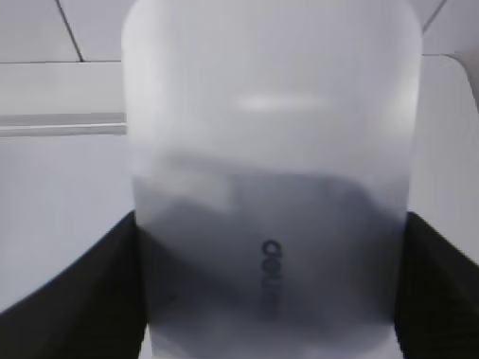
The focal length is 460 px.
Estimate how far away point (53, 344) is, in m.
0.066
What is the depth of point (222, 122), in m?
0.095
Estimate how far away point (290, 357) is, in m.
0.112
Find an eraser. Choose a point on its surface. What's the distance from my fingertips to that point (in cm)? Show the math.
Where the fingertips would meet: pixel (270, 239), depth ≈ 12.1 cm
Eraser: pixel (272, 149), depth ≈ 9.6 cm
Forward = object depth - fingertip depth = 9.6 - 12.1 = -2.5 cm
Right of the fingertips ≈ 0.1 cm
Down from the fingertips ≈ -2.4 cm
Distance = √(forward² + right² + down²) = √((-2.5)² + 0.1² + (-2.4)²) = 3.5 cm
